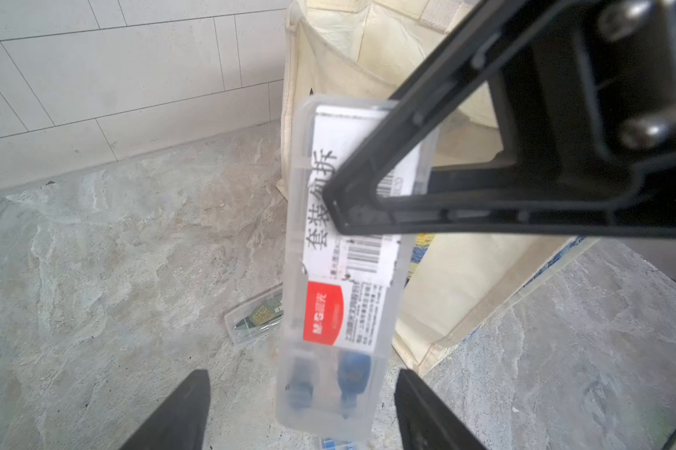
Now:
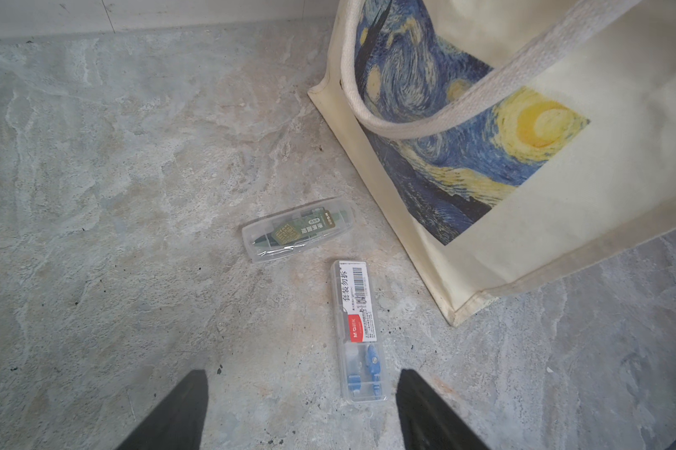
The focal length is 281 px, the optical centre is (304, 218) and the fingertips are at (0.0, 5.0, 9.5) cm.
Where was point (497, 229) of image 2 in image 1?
[419, 294]
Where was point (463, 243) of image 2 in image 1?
[402, 307]
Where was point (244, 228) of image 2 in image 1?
[226, 315]
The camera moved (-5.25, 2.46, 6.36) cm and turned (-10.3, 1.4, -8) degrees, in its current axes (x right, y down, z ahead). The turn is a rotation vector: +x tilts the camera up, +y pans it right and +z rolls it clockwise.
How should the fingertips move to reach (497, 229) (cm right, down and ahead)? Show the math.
Same point in image 1: (419, 294)
Lens distortion: small
Without the rotation = (419, 294) rotated by (10.3, -1.4, 8) degrees = (399, 255)
Parallax in x = 399 - 497 = -98 px
Pixels from centre = 399 - 304 = 95 px
Depth = (focal length × move right - pixels from centre × move ahead) / parallax = (281 × (-5.25) - 95 × 6.36) / (-98) = (-1475.25 - 604.2) / (-98) = -2079.45 / (-98) = 21.2 cm
Right of the camera = (x - centre x) × depth / focal length = (497 - 304) × 21.2 / 281 = 14.6 cm
Down from the camera = (y - centre y) × depth / focal length = (229 - 218) × 21.2 / 281 = 0.8 cm
Offset = (right, down, depth) - fingertips = (14.6, 0.8, 21.2) - (0.0, 5.0, 9.5) = (14.6, -4.2, 11.7) cm
Would the fingertips close on that exact spot? no
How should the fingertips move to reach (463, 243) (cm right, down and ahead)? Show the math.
Same point in image 1: (402, 307)
Lens distortion: small
Without the rotation = (402, 307) rotated by (10.3, -1.4, 8) degrees = (381, 265)
Parallax in x = 381 - 463 = -82 px
Pixels from centre = 381 - 304 = 77 px
Depth = (focal length × move right - pixels from centre × move ahead) / parallax = (281 × (-5.25) - 77 × 6.36) / (-82) = (-1475.25 - 489.72) / (-82) = -1964.97 / (-82) = 24.0 cm
Right of the camera ≈ 13.7 cm
Down from the camera ≈ 2.0 cm
Offset = (right, down, depth) - fingertips = (13.7, 2.0, 24.0) - (0.0, 5.0, 9.5) = (13.7, -3.0, 14.5) cm
Would the fingertips close on that exact spot? no
